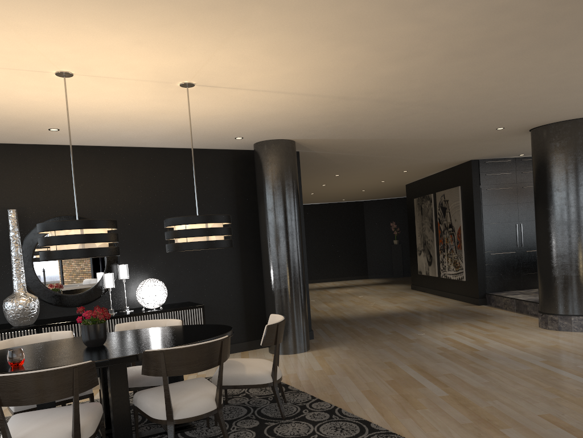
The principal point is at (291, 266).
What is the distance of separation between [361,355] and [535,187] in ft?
11.1

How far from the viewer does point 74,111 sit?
4.52m

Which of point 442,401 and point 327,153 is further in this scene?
point 327,153

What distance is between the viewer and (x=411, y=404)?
4.22 meters

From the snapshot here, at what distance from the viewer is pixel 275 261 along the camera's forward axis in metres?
6.41

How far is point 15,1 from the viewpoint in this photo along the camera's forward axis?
2.56m

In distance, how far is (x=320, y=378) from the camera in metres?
5.20

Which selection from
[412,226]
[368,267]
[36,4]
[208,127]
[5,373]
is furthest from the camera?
[368,267]

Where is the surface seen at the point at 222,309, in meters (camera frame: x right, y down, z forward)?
(-0.92, 0.57, 6.71)

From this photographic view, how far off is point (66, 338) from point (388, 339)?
4.30m

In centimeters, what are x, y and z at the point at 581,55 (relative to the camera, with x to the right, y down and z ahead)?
(229, -168, 398)

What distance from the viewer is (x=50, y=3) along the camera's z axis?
2599mm

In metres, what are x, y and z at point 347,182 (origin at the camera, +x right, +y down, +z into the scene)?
(1.31, -1.96, 11.70)

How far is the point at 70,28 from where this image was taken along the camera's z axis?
289 centimetres

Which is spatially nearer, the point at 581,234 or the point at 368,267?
the point at 581,234

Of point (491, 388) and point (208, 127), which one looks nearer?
point (491, 388)

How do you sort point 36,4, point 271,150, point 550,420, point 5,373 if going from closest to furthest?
point 36,4, point 5,373, point 550,420, point 271,150

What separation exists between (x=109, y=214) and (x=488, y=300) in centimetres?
691

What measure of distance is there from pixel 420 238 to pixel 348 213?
18.2ft

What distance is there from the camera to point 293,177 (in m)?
6.45

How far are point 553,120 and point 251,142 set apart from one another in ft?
12.6

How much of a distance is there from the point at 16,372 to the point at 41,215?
3170 mm

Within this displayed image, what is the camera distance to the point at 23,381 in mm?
2794
